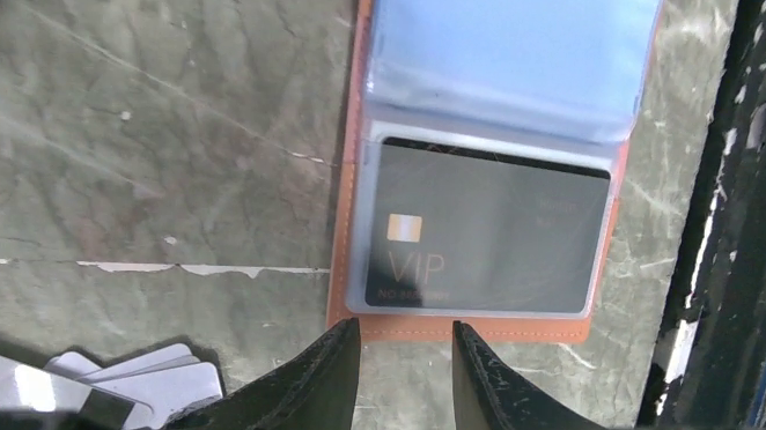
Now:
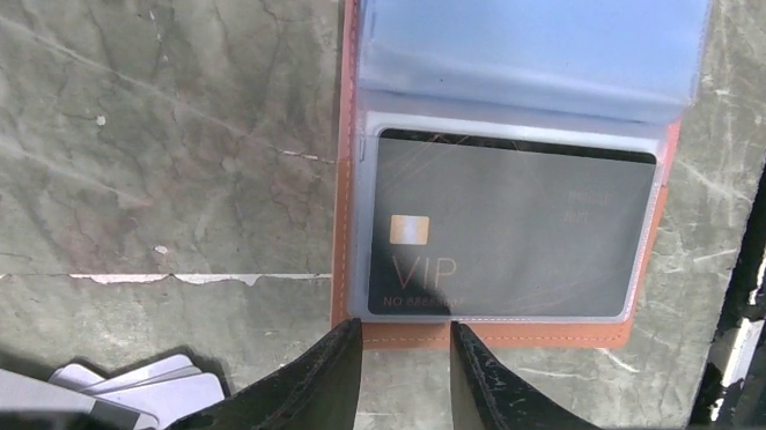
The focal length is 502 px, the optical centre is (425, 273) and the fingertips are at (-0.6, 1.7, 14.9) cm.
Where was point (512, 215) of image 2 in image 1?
[492, 219]
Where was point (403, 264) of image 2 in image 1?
[397, 259]
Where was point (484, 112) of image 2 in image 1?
[470, 128]
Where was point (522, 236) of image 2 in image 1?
[501, 238]
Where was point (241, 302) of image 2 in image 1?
[242, 294]
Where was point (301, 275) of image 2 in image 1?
[301, 269]
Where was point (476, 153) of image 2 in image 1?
[463, 162]
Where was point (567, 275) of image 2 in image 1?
[537, 275]
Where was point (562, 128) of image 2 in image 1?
[535, 145]
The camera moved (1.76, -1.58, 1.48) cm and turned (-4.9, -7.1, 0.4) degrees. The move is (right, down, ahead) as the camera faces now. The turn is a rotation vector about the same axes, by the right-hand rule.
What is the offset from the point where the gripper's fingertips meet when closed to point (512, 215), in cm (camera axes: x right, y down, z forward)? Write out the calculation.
Match in image 1: (492, 219)
Lens distortion: small
With the camera's turn undone = (492, 219) rotated by (4.9, 7.1, -0.4) degrees = (558, 172)
Shift in x = 558 − 512 = 46 px
Pixels from centre = 558 − 425 = 133 px
Depth = (focal length × move right − pixels from centre × move ahead) ÷ shift = (502 × 1.76 − 133 × 1.48) ÷ 46 = (883.52 − 196.84) ÷ 46 = 686.68 ÷ 46 = 14.9 cm
Right of the camera = (x − centre x) × depth ÷ focal length = (512 − 425) × 14.9 ÷ 502 = 2.6 cm
Down from the camera = (y − centre y) × depth ÷ focal length = (215 − 273) × 14.9 ÷ 502 = -1.7 cm
From the fingertips = (right, down, depth) − fingertips = (2.6, -1.7, 14.9) − (-0.6, 1.7, 14.9) = (3.2, -3.4, 0.0) cm
Between the fingers? no
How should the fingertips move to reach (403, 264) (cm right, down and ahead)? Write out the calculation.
Match in image 1: (397, 259)
Lens distortion: small
With the camera's turn undone = (397, 259) rotated by (4.9, 7.1, -0.4) degrees = (459, 216)
Shift in x = 459 − 403 = 56 px
Pixels from centre = 459 − 425 = 34 px
Depth = (focal length × move right − pixels from centre × move ahead) ÷ shift = (502 × 1.76 − 34 × 1.48) ÷ 56 = (883.52 − 50.32) ÷ 56 = 833.2 ÷ 56 = 14.9 cm
Right of the camera = (x − centre x) × depth ÷ focal length = (403 − 425) × 14.9 ÷ 502 = -0.7 cm
Down from the camera = (y − centre y) × depth ÷ focal length = (264 − 273) × 14.9 ÷ 502 = -0.3 cm
From the fingertips = (right, down, depth) − fingertips = (-0.7, -0.3, 14.9) − (-0.6, 1.7, 14.9) = (-0.1, -2.0, 0.0) cm
Between the fingers? no
